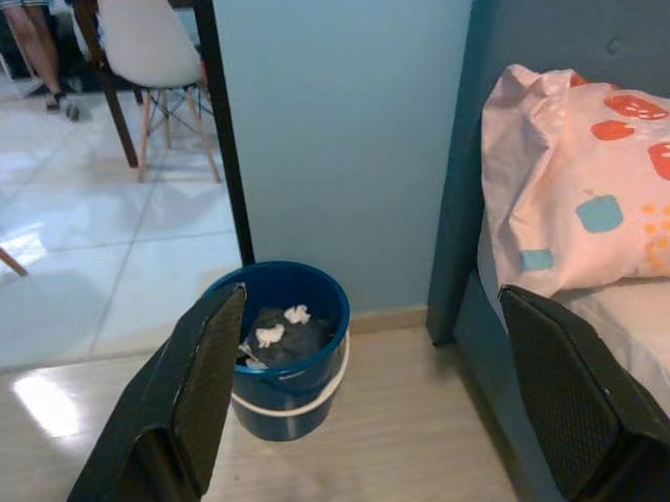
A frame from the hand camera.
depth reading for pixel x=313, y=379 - 76 cm
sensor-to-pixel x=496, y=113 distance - 64 cm
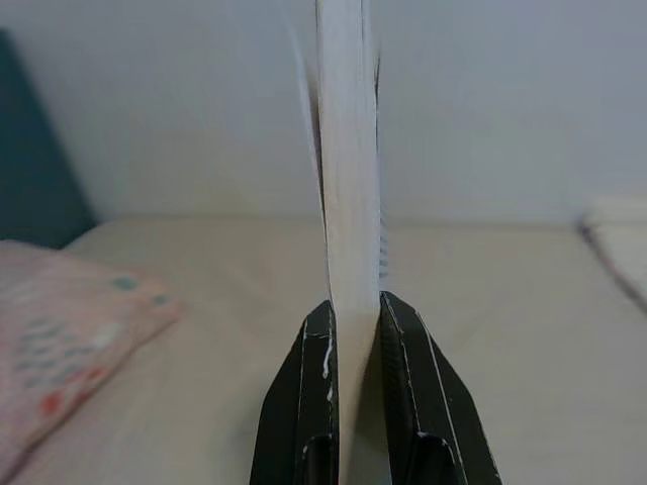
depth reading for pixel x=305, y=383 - 8 cm
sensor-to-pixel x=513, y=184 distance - 87 cm
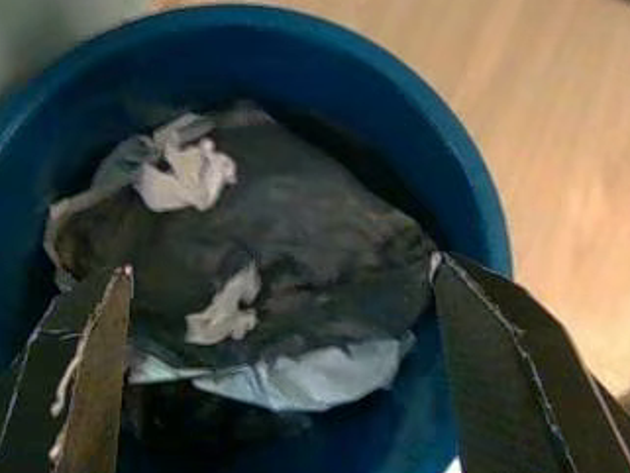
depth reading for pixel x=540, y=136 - 73 cm
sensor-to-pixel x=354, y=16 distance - 73 cm
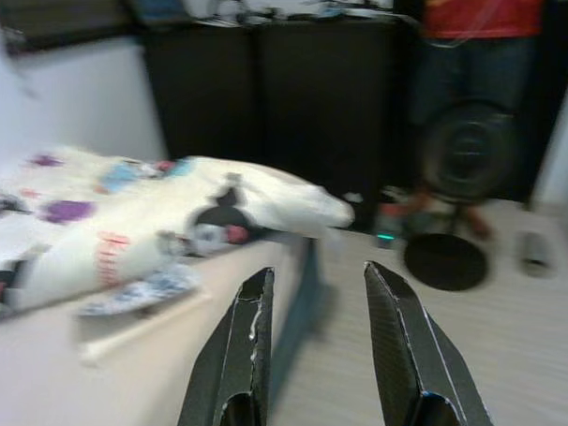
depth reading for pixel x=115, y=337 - 61 cm
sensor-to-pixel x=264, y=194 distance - 79 cm
